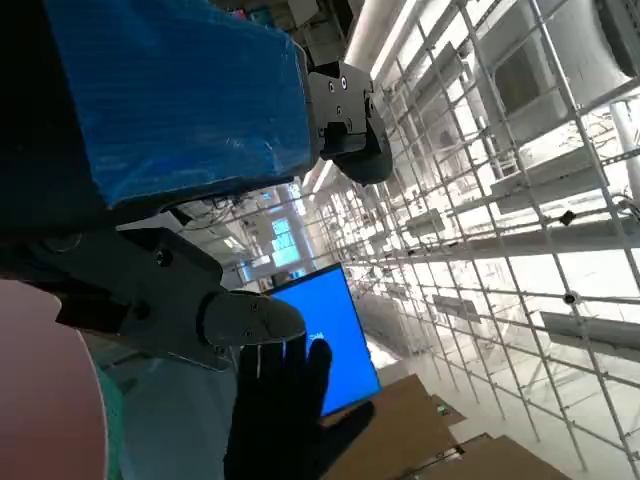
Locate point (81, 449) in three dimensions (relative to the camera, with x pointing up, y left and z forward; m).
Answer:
(-0.163, 0.186, 0.305)

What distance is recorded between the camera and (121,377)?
3.750 feet

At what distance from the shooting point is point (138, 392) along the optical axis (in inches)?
42.90

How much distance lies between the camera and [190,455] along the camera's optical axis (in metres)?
1.08

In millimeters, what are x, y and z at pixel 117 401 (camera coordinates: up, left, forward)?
(-228, 288, 557)

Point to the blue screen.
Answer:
[325,335]

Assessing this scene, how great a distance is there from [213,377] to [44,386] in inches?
33.53

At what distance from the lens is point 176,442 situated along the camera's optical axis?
1.08 metres

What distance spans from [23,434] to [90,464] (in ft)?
0.18

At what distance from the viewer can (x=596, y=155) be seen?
99.29 inches

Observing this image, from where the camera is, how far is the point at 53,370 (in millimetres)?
311

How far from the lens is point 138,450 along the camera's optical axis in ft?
3.50

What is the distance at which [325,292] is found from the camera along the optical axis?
5.023 feet

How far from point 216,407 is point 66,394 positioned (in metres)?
0.86

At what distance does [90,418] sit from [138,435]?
35.50 inches
